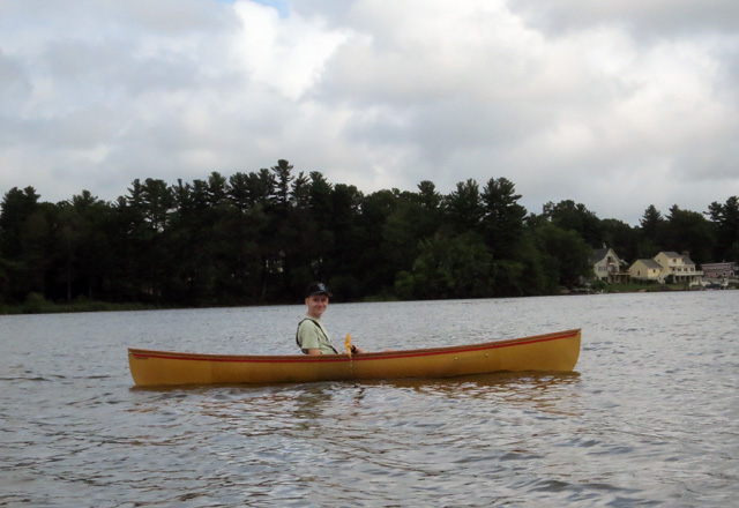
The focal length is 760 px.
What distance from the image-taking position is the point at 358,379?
45.4 ft

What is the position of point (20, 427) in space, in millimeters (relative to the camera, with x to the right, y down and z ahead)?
(-4837, 2406, 10523)

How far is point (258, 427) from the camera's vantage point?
991 centimetres

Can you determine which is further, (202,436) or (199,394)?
(199,394)

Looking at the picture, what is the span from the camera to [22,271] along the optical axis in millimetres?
77375

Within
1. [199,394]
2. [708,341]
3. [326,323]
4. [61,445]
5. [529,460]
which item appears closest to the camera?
[529,460]

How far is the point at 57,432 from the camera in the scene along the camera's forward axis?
10.1 m

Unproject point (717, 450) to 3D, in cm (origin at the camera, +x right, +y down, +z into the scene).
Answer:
(349, 197, 762)

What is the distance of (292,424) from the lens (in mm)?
10102

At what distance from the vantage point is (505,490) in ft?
21.4

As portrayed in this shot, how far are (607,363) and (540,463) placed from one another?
371 inches

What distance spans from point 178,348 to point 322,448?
1944cm

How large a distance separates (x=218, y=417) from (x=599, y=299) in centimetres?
6923

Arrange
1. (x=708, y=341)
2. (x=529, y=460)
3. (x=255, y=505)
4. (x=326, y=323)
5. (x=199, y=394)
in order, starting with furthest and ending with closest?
1. (x=326, y=323)
2. (x=708, y=341)
3. (x=199, y=394)
4. (x=529, y=460)
5. (x=255, y=505)

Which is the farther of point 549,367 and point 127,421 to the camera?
point 549,367

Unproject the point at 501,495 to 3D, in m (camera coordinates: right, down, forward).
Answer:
(1.11, 2.02, 6.36)

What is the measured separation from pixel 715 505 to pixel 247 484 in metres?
3.97

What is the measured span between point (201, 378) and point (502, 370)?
219 inches

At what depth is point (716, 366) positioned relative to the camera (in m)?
14.8

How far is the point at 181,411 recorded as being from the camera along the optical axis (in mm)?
11500

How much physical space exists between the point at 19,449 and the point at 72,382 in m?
7.72

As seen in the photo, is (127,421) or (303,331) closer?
(127,421)

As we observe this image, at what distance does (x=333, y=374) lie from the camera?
13703 mm
